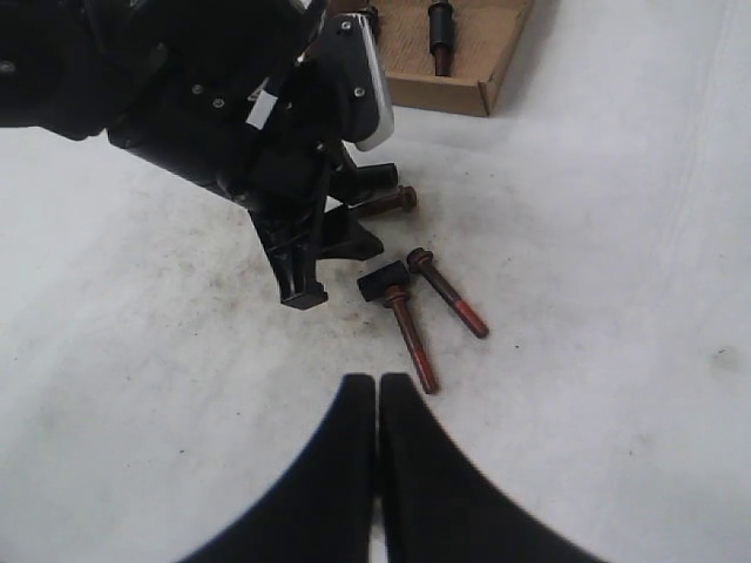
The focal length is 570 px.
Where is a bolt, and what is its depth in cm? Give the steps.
Pixel: (420, 258)
Edge pixels: (411, 252), (488, 329)
Size in the image = sqrt((488 - 411)^2 + (329 - 252)^2) = 109 px
Real size ≈ 7.3 cm
Depth = focal length * real size / size in the image = 570 * 7.3 / 109 = 38.2 cm
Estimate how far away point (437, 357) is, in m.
0.37
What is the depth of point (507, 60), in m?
0.43
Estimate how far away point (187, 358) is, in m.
0.43
